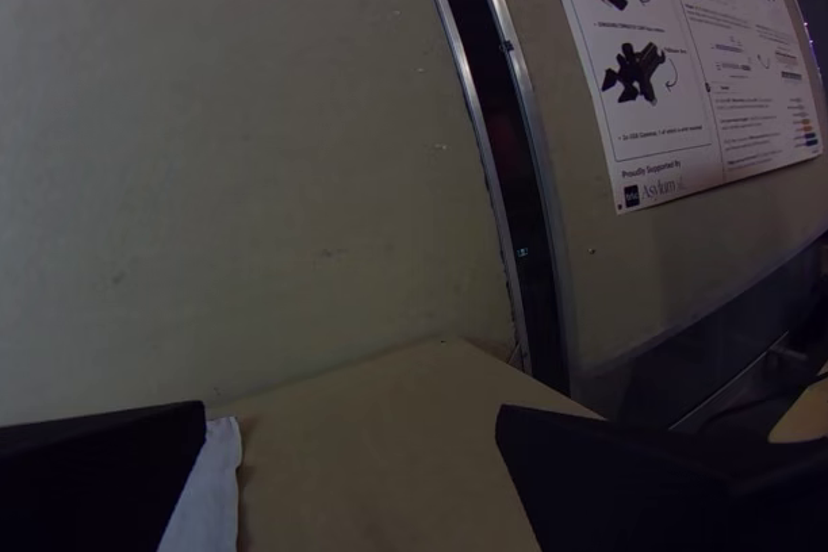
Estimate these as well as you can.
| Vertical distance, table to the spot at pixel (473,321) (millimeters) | 0 |
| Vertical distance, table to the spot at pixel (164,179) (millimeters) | 280 |
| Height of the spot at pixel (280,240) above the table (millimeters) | 169 |
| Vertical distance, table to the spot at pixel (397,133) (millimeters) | 263 |
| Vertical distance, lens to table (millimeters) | 204 |
